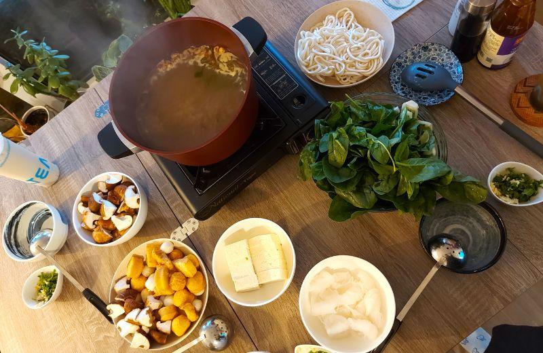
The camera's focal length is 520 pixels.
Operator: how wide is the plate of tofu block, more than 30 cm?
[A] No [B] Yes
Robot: [A]
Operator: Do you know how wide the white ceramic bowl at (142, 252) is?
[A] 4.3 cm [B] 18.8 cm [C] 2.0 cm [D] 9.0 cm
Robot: [B]
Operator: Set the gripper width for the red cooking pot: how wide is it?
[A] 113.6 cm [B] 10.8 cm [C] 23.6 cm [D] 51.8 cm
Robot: [C]
